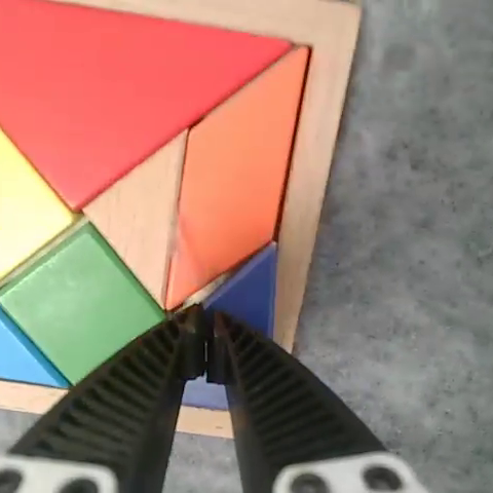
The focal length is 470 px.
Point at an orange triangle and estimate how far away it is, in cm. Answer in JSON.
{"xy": [237, 175], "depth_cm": 12.4}
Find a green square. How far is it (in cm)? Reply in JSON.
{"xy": [79, 302], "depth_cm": 13.3}
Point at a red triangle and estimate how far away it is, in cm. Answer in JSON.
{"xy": [100, 92], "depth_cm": 11.8}
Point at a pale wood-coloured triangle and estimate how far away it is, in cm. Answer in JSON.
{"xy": [141, 220], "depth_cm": 12.8}
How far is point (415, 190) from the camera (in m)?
0.127
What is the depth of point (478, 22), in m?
0.115
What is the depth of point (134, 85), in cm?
11.7
